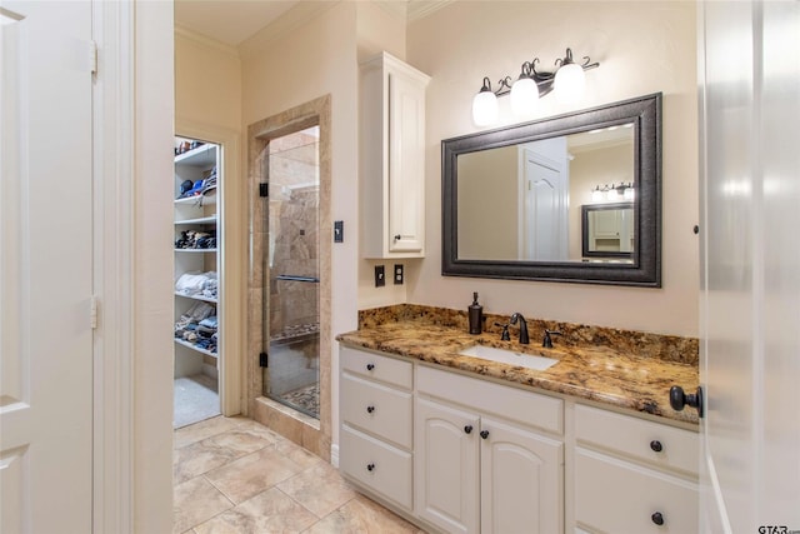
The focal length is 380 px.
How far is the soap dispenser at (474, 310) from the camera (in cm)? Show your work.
Endpoints: (474, 291), (476, 334)
True size ≈ 23.7 cm
Apparent size = √((476 - 474)² + (334 - 291)²) = 43 px
Depth = focal length × true size / apparent size = 380 × 23.7 / 43 = 209.4 cm
